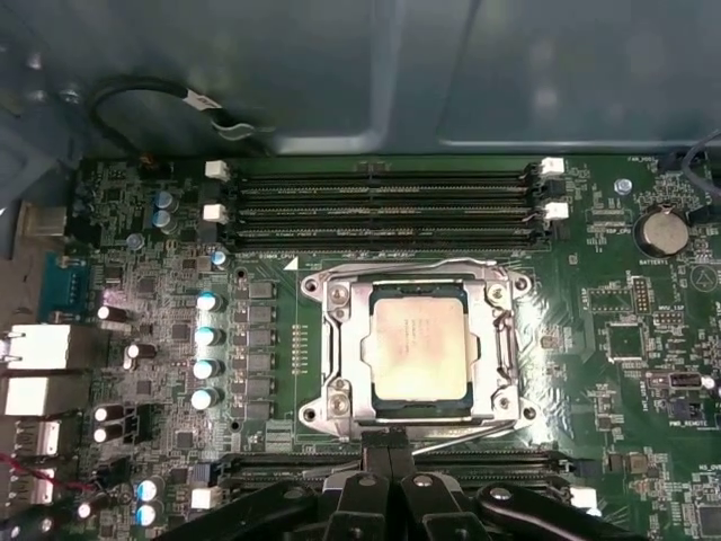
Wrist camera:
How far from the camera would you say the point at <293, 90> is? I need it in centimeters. I'd say 16.9 cm.
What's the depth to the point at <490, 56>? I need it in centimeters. It's about 14.7 cm away.
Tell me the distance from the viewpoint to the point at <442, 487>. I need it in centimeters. Close to 10.8 cm.
